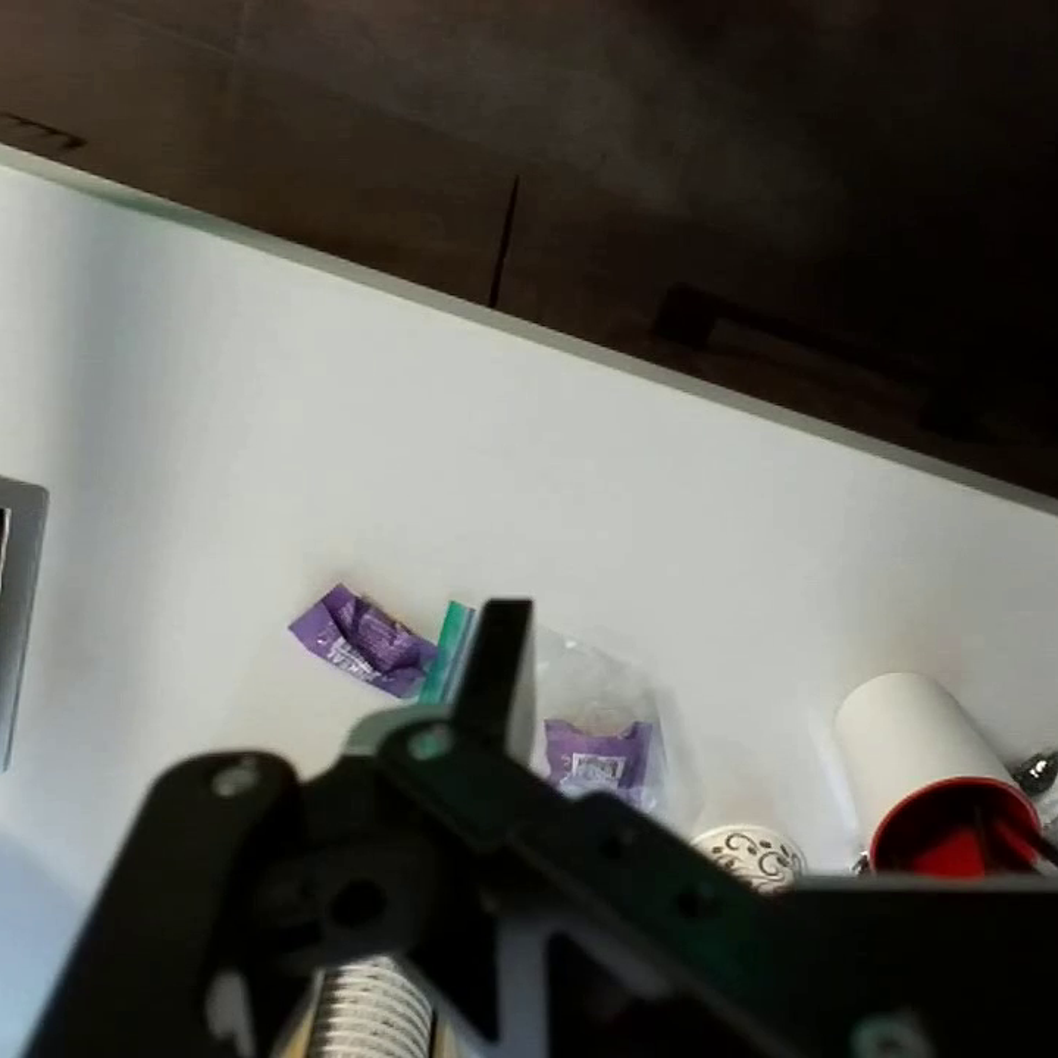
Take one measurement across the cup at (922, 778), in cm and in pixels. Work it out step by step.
True size ≈ 8.0 cm
Edge pixels: (852, 796), (999, 760)
Size in the image = √((999 - 852)² + (796 - 760)²) = 151 px
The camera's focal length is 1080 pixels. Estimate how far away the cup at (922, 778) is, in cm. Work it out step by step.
Distance = focal length × true size / size in the image = 1080 × 8.0 / 151 = 57.2 cm
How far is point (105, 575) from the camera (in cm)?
57.9
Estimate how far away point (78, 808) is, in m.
0.645
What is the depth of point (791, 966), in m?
0.076
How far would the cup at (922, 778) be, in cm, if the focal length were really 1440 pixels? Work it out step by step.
Distance = focal length × true size / size in the image = 1440 × 8.0 / 151 = 76.3 cm
